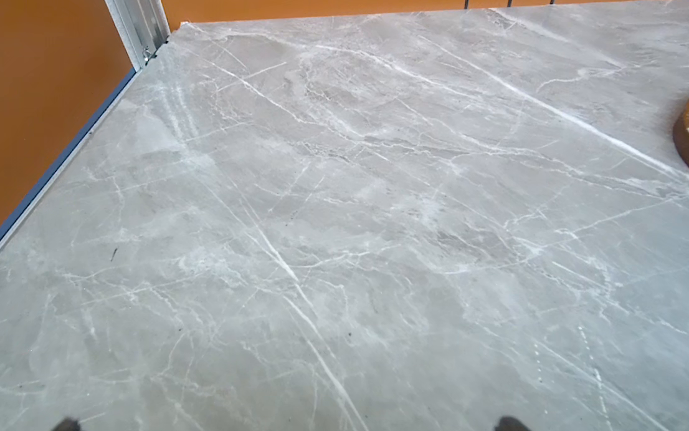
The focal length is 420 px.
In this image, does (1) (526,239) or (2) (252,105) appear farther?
(2) (252,105)

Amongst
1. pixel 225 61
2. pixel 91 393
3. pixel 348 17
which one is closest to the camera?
pixel 91 393

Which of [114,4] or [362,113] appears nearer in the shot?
[362,113]

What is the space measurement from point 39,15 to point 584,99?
0.424 m

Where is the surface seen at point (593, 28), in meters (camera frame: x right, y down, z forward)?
(0.189, -0.135, 0.349)

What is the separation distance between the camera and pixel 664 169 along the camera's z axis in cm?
24.8

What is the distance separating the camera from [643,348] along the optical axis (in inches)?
7.32

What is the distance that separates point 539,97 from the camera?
0.975ft

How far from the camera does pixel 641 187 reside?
0.241 metres

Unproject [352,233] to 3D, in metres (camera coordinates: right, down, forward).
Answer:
(0.003, 0.009, 0.231)

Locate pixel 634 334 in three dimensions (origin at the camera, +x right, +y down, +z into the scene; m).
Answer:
(0.116, 0.045, 0.189)

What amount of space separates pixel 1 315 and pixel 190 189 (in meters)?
0.121

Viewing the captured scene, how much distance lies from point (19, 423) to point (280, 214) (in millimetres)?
155

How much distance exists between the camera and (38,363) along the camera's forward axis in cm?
18.8

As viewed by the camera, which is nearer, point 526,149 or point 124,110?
point 526,149

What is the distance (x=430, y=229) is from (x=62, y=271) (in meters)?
0.208

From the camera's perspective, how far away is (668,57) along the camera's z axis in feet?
1.040

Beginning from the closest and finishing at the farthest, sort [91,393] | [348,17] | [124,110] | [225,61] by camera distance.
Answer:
1. [91,393]
2. [124,110]
3. [225,61]
4. [348,17]

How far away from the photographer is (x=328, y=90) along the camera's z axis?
12.70 inches

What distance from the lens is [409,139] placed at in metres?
0.278

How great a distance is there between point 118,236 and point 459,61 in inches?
10.70

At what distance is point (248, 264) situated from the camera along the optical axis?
22.0 centimetres

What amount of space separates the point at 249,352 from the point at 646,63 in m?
0.318
